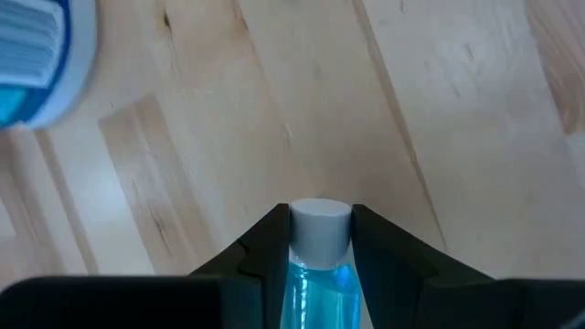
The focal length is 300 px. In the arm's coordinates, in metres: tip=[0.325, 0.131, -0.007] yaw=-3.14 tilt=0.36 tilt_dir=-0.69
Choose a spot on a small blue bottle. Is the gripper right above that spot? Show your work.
Small blue bottle: pixel (319, 265)
Going straight down, the gripper lands at: (321, 215)
Error right in the image ~ 0.003 m
Error up in the image ~ -0.013 m
Image right, in the arm's axes = (cos(yaw), sin(yaw)) = (cos(-3.14), sin(-3.14)) = (-1.000, -0.002)
Image up, in the arm's axes = (-sin(yaw), cos(yaw)) = (0.002, -1.000)
Move = error right * image right + error up * image up = 0.003 * (-1.000, -0.002) + (-0.013) * (0.002, -1.000) = (-0.003, 0.013) m
Goal = tip + move = (0.325, 0.131) + (-0.003, 0.013) = (0.322, 0.144) m
Distance to move = sqrt((-0.003)**2 + 0.013**2) = 0.013 m
Lined up (within 0.02 m)? 0.013 < 0.02, so yes
